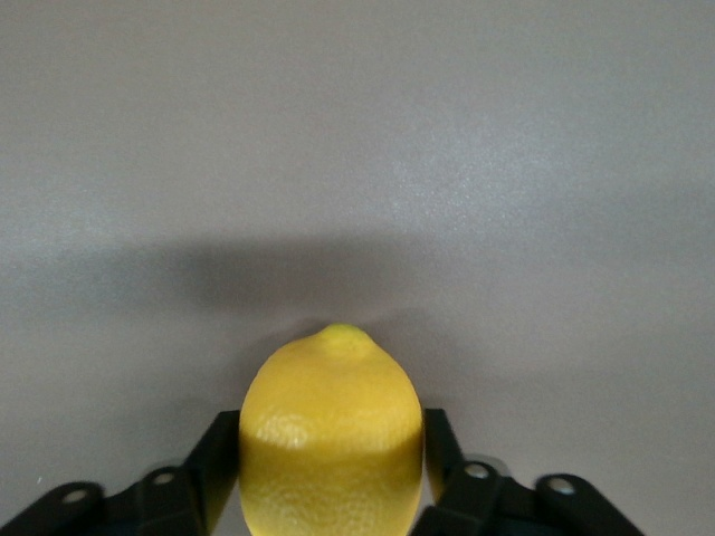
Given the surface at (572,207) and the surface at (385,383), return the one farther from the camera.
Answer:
Probably the surface at (572,207).
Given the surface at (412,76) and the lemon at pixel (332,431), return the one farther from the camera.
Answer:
Probably the surface at (412,76).
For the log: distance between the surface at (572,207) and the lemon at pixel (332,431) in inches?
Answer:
The distance is about 4.9 in.
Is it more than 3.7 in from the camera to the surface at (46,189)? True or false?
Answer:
True.
